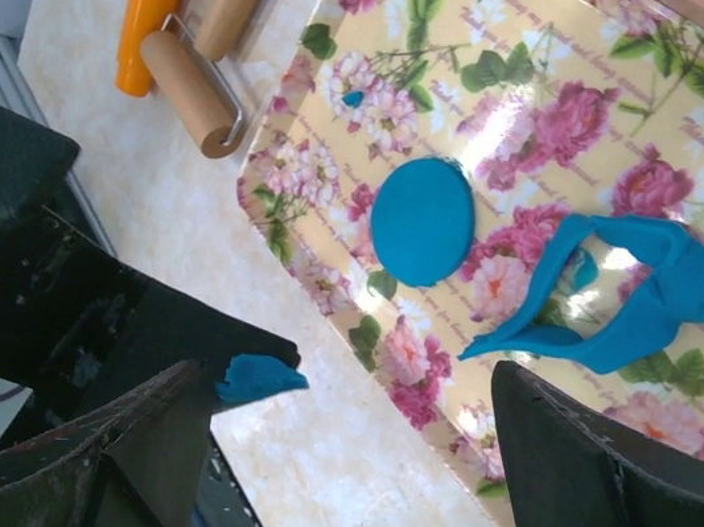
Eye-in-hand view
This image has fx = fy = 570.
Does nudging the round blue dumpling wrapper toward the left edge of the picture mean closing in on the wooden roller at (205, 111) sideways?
Yes.
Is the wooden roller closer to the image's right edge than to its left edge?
No.
